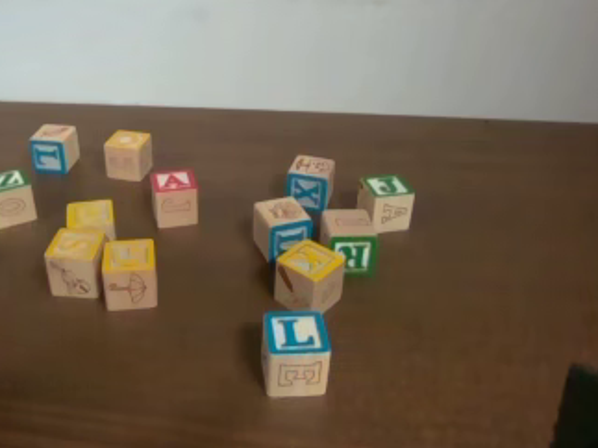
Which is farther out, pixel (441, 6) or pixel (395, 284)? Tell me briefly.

Depth comparison of pixel (441, 6) and pixel (395, 284): the farther is pixel (441, 6).

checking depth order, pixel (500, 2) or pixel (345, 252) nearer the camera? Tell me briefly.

Comparing how far pixel (500, 2) and pixel (345, 252) are from the camera, the nearer is pixel (345, 252).

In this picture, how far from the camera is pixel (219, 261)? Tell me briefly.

Looking through the camera, pixel (219, 261) is about 40.6 cm away.

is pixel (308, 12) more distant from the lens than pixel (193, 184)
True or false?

true

